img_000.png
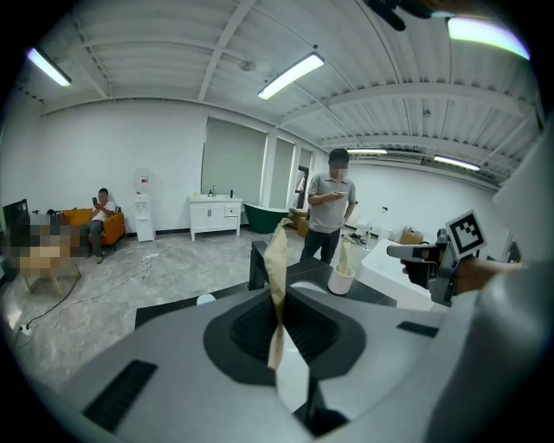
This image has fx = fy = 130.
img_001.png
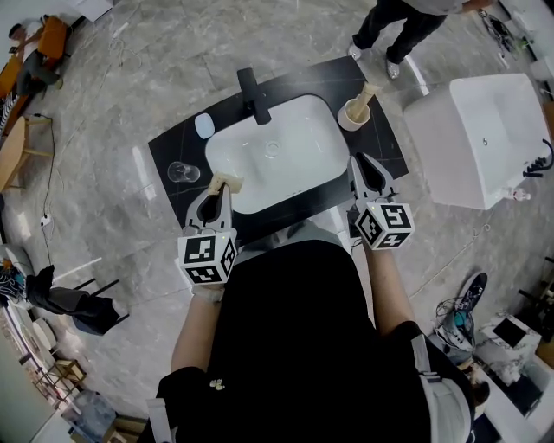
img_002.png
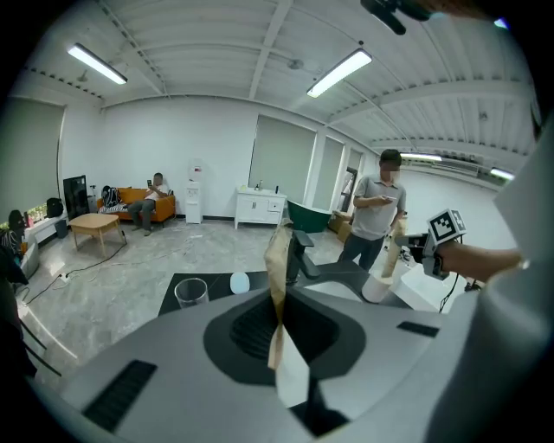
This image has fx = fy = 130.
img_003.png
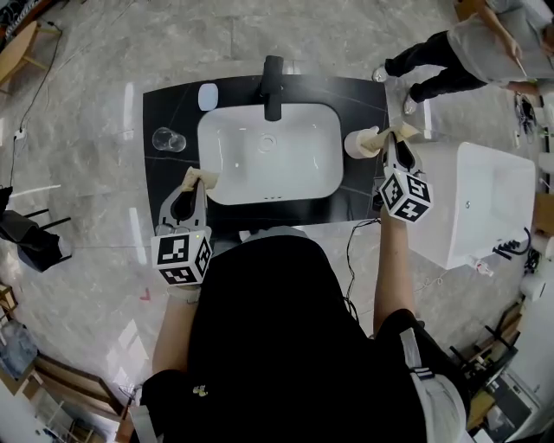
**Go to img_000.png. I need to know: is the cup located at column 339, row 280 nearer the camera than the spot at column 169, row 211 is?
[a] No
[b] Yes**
[b]

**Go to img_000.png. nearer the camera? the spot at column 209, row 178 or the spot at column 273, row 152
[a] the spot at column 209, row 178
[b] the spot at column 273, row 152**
[a]

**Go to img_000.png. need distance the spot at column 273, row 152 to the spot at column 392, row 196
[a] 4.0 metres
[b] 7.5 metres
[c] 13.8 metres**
[a]

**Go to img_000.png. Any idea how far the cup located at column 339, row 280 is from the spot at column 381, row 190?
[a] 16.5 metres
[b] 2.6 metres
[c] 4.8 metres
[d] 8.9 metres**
[c]

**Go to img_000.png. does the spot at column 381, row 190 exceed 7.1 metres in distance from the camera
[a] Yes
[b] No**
[b]

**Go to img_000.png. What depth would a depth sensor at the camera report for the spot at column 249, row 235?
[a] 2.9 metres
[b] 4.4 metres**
[a]

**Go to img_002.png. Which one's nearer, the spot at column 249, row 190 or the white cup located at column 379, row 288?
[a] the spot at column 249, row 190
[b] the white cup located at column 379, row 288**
[b]

